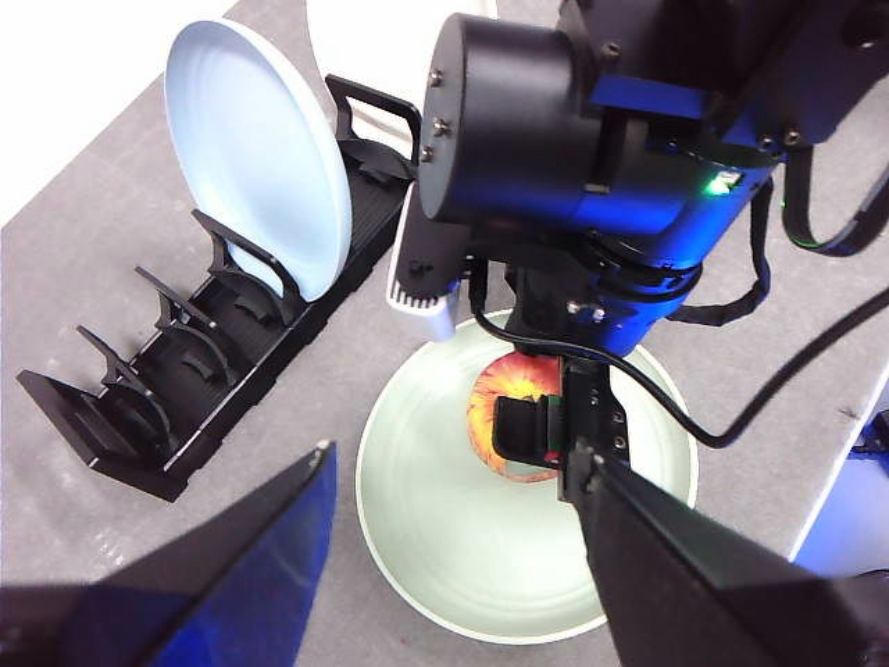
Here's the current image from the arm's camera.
1. How much lateral travel brings the tool tip in line with the blue plate at (x=257, y=154)? (in cm)
15 left
2. How much lateral travel brings the tool tip in line with the plate rack at (x=182, y=403)? (in cm)
21 left
3. Report the horizontal and vertical correction that brings the gripper in line with the green plate at (x=432, y=557). (in cm)
1 left and 18 down
4. What's the remaining forward stroke to the plate rack at (x=182, y=403)? (in cm)
32
5. Estimate how much forward motion is left before the fingertips come level with the green plate at (x=432, y=557). (in cm)
19
6. What advance is still needed to bring the fingertips level with the blue plate at (x=257, y=154)? (in cm)
37
